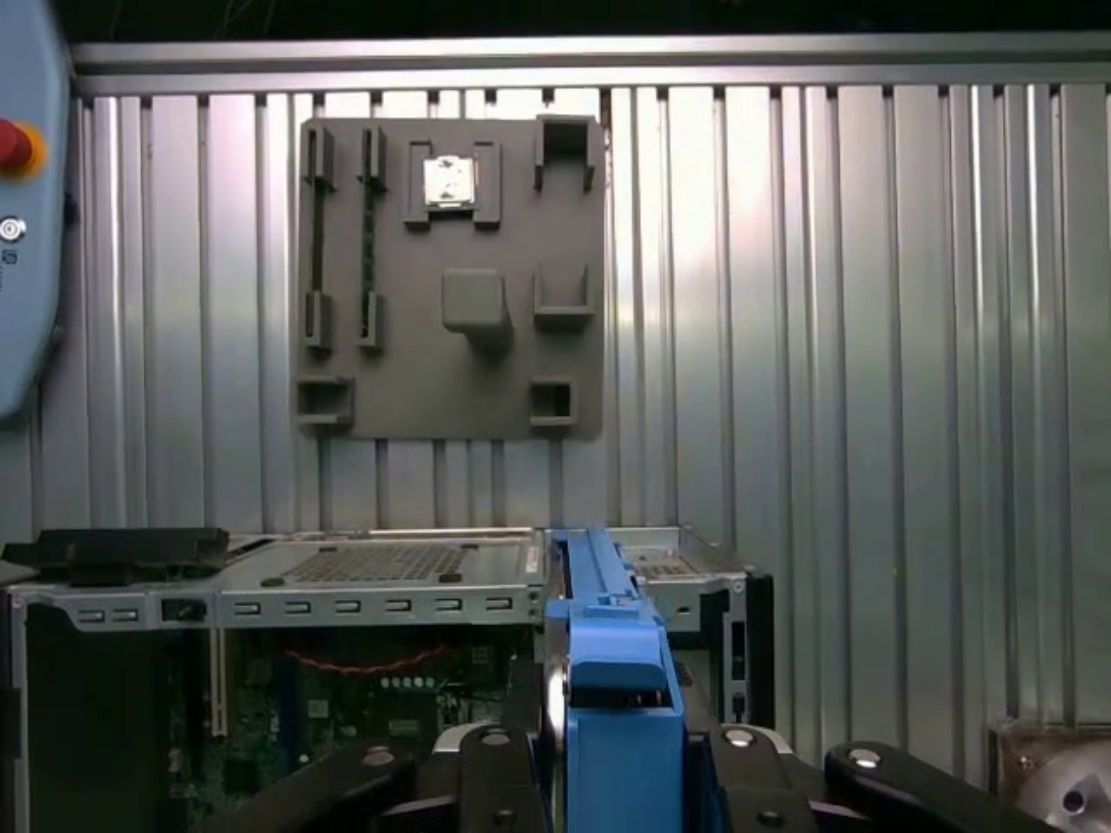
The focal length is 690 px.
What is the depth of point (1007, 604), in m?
0.479
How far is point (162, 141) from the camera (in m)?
0.471
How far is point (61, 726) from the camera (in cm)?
33.4
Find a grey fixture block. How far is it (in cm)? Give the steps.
Pixel: (453, 233)
Endpoints: (449, 120), (449, 438)
Size in pixels = 438 - 120 = 318 px
Real size ~ 21.5 cm
Distance = focal length * real size / size in pixels = 690 * 21.5 / 318 = 46.7 cm
